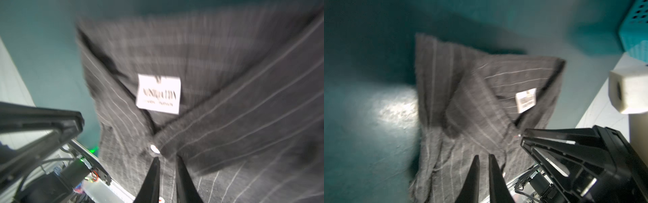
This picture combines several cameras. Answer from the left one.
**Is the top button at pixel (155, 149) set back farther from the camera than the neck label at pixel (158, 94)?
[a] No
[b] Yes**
b

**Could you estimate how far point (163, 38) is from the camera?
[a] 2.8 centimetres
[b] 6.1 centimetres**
b

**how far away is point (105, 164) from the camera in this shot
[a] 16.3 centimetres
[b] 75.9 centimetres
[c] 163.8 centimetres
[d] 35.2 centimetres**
a

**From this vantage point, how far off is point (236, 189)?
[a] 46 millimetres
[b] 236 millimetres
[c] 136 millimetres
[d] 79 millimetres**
d

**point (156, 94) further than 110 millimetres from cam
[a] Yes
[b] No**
b

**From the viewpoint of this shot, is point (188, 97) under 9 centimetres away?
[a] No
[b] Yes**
b

